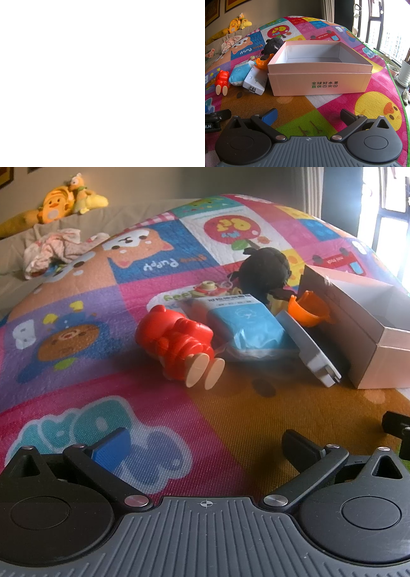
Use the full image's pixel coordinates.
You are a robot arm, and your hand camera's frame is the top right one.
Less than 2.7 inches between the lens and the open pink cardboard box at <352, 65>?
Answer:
No.
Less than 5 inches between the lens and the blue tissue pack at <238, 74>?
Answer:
No.
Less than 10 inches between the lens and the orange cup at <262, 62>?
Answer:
Yes.
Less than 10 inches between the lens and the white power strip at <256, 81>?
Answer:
Yes.
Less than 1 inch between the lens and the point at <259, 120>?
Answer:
No.
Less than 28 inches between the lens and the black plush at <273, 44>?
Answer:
Yes.
